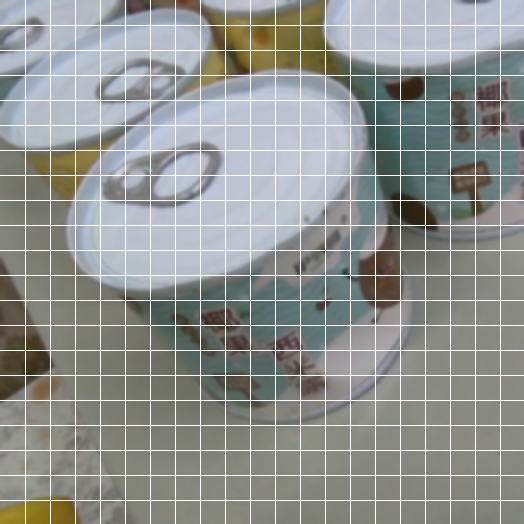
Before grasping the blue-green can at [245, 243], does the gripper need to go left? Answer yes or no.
yes
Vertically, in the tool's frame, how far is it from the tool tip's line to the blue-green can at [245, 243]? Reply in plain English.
Move 3.8 cm up.
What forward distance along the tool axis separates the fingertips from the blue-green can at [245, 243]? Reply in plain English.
3.7 cm or so.
